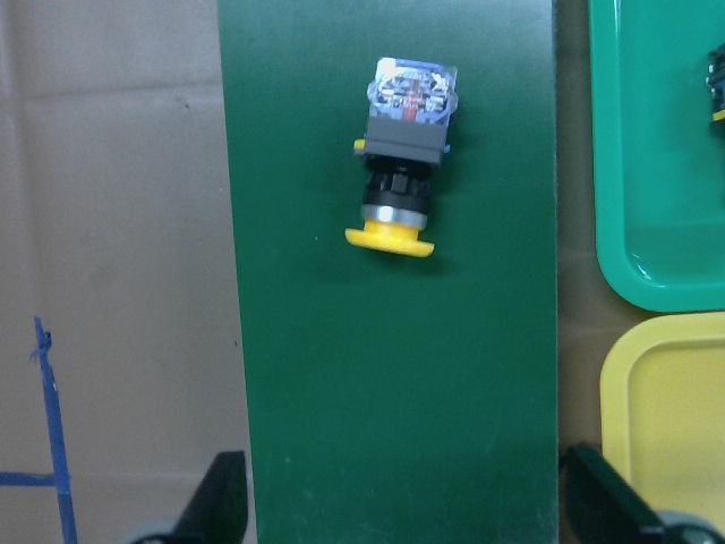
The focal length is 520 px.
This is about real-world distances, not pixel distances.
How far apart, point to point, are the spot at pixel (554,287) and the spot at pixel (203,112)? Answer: Around 8.7 in, point to point.
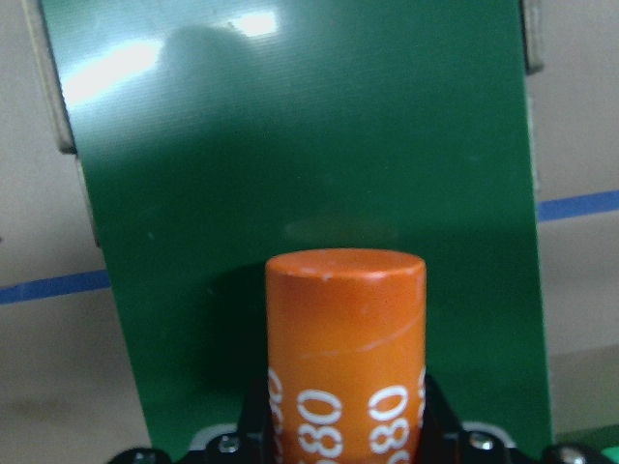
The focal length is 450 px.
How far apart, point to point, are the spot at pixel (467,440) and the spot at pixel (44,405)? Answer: Around 9.3 in, point to point.
